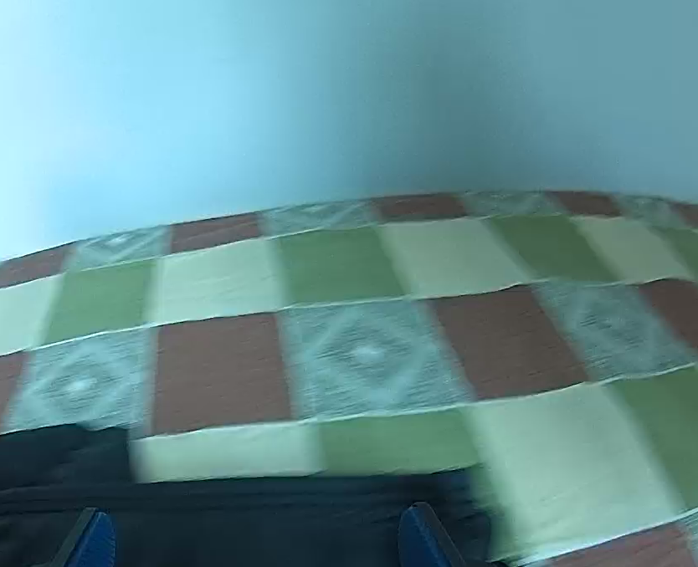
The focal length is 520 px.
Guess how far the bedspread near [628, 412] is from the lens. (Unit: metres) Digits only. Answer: 0.28
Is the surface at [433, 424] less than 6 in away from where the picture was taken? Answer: no
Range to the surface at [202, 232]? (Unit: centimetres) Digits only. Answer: 47
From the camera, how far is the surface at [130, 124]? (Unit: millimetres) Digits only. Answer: 458
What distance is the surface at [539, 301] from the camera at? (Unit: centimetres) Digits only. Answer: 37
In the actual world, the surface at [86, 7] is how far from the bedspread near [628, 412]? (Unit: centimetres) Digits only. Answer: 54
